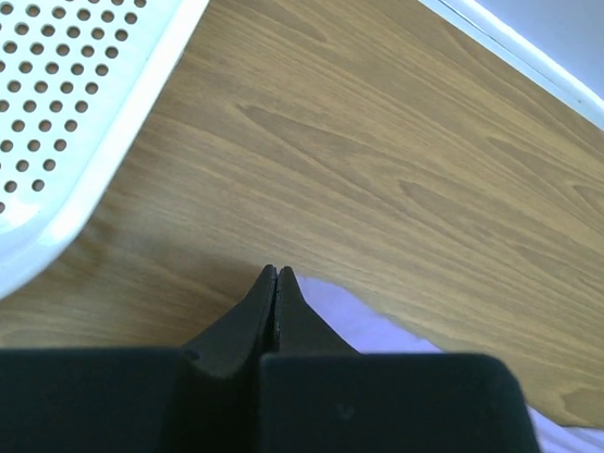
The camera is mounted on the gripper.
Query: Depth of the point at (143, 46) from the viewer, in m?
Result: Approx. 0.240 m
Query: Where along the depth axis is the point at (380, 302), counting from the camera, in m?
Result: Approx. 0.287 m
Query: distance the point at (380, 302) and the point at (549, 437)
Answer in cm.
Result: Approx. 18.2 cm
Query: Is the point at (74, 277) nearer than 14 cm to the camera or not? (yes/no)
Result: No
